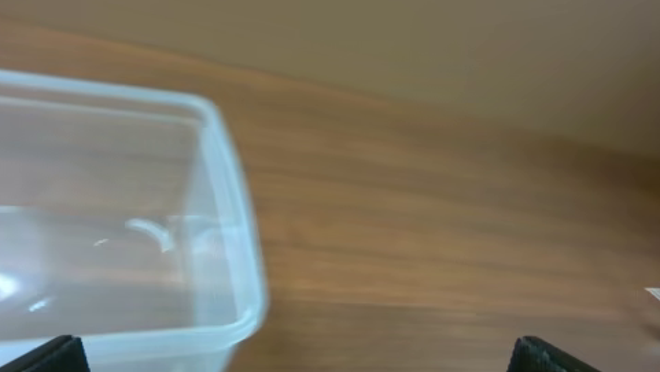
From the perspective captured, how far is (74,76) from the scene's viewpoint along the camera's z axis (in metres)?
0.448

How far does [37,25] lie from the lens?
509 millimetres

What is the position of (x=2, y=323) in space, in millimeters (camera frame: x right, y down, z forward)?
(-180, 75, 230)

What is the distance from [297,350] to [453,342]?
0.124m

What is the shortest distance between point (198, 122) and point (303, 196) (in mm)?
151

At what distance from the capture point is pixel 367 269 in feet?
1.193

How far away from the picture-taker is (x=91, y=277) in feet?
0.890

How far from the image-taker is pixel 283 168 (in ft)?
1.443

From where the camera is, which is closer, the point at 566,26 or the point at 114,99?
the point at 114,99

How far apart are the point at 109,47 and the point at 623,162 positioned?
0.810 meters

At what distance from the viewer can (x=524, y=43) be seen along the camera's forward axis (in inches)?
26.65

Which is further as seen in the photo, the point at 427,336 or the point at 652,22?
the point at 652,22

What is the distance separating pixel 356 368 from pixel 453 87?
1.709ft

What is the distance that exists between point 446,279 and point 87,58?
0.444 metres

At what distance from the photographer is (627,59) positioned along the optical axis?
73.5 centimetres

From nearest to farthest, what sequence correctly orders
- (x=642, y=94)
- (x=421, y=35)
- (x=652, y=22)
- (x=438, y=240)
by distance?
(x=438, y=240) → (x=421, y=35) → (x=652, y=22) → (x=642, y=94)

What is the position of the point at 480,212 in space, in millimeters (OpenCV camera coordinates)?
(164, 29, 496)

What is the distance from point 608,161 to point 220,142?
72.5 cm

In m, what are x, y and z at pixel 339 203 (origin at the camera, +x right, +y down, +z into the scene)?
(0.008, 0.017, 0.422)

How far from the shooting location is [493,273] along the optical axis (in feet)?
1.361

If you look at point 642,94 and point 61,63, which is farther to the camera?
point 642,94

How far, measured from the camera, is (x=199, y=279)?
29.6cm

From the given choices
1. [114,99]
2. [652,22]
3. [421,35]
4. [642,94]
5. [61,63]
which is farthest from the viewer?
[642,94]
